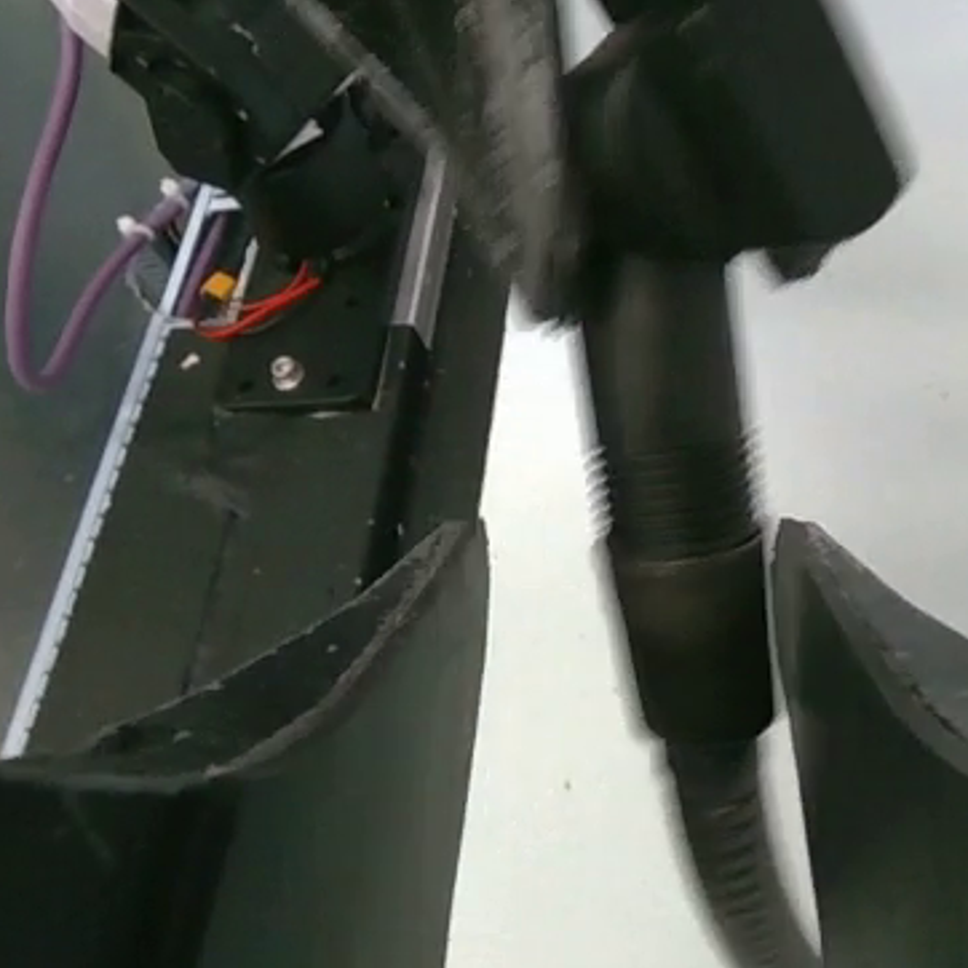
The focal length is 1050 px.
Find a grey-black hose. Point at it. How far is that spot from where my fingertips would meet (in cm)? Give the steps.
Where the fingertips would meet: pixel (632, 543), depth ≈ 14.9 cm
Grey-black hose: pixel (742, 915), depth ≈ 14.0 cm
Ahead = object depth − fingertip depth = 14.0 − 14.9 = -0.9 cm
Right of the fingertips ≈ 1.5 cm
Down from the fingertips ≈ 4.9 cm
Distance = √(ahead² + right² + down²) = √((-0.9)² + 1.5² + 4.9²) = 5.2 cm
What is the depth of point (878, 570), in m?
0.36
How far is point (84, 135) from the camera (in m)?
0.58
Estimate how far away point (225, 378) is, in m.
0.45
